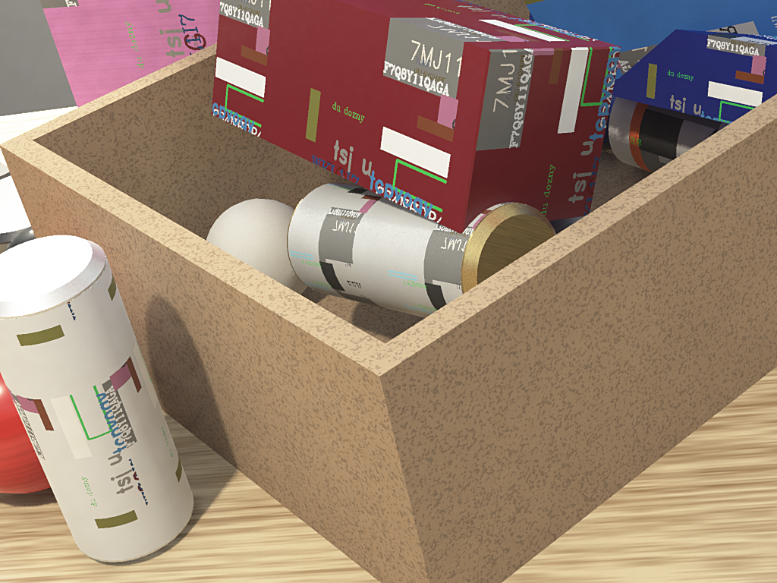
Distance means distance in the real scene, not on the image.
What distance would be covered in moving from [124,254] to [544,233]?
0.593 feet

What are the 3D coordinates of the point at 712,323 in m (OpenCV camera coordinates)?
(0.131, 0.013, 0.531)

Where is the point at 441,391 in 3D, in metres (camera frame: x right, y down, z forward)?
(0.018, 0.034, 0.441)

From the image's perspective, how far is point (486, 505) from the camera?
47.8cm

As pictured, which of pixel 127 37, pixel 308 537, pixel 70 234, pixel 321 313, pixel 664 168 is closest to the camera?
pixel 321 313

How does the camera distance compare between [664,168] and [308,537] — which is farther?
[308,537]

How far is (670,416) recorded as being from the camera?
1.752 feet

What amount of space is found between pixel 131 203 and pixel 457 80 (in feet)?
0.50

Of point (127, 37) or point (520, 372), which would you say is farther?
point (127, 37)

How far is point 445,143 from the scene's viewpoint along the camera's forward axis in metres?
0.51

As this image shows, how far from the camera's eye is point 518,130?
0.51 metres

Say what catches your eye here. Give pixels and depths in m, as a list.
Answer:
- box (422,99): 0.518 m

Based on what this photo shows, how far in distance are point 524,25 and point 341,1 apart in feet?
0.26

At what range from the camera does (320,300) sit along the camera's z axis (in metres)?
0.68

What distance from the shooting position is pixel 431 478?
17.84 inches

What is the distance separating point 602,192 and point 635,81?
10.4cm

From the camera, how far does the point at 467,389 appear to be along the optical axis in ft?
1.47

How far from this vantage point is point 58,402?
49.7 cm
